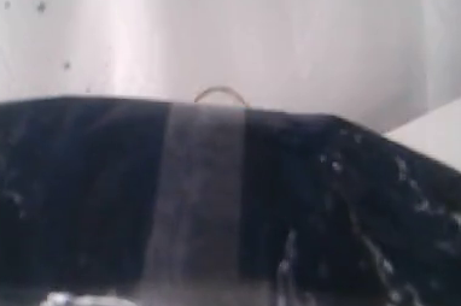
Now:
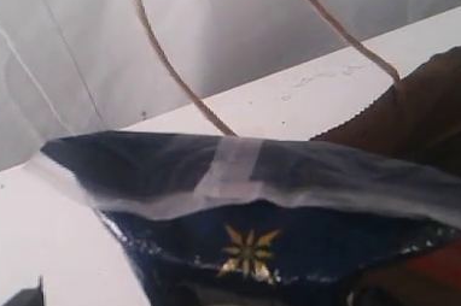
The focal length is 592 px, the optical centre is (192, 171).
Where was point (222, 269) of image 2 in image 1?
moved
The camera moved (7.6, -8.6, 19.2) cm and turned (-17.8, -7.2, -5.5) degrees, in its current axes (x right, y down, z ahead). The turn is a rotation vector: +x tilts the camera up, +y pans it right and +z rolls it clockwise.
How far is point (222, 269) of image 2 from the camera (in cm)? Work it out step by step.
In image 1: it moved, so can't triangulate
Estimated depth ~ 12.0 cm
